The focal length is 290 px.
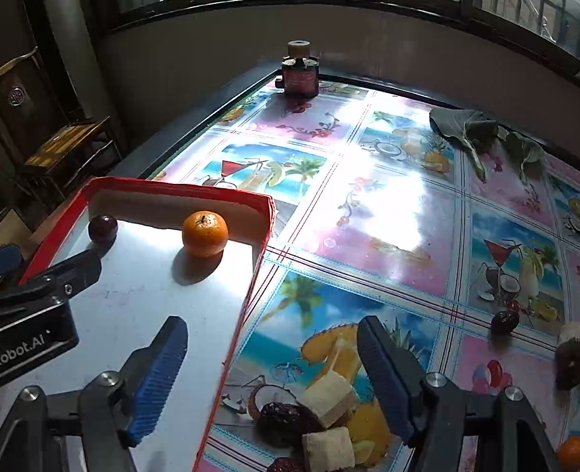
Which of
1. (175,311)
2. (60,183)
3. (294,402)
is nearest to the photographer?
(294,402)

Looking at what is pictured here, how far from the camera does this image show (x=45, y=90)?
3.190 ft

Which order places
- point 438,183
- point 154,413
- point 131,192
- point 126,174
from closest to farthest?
point 154,413 < point 131,192 < point 438,183 < point 126,174

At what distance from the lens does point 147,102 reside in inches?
58.87

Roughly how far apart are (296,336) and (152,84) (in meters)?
1.704

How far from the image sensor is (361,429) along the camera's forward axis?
14.9 cm

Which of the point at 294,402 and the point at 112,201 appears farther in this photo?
the point at 112,201

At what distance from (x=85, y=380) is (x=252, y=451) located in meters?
0.134

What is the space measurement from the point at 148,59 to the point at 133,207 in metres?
1.502

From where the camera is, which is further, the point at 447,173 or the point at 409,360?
the point at 447,173

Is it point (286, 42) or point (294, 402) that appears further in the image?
point (286, 42)

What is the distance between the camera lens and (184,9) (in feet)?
3.379

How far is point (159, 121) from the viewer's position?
159.3 cm

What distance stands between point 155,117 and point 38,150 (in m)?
0.761

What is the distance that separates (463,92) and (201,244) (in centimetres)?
116.4

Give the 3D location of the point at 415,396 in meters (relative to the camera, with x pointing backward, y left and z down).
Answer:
(-0.067, -0.036, 0.043)

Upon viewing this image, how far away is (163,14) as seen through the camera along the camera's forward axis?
1.065m

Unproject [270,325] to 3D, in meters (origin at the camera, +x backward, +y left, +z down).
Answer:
(-0.199, 0.013, 0.062)

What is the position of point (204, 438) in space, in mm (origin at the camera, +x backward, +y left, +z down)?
(-133, 47, 116)

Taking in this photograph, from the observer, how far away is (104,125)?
3.557ft

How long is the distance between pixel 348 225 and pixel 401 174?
10.3cm

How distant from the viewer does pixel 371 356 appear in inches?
3.87

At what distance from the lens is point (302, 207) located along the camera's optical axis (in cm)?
27.1
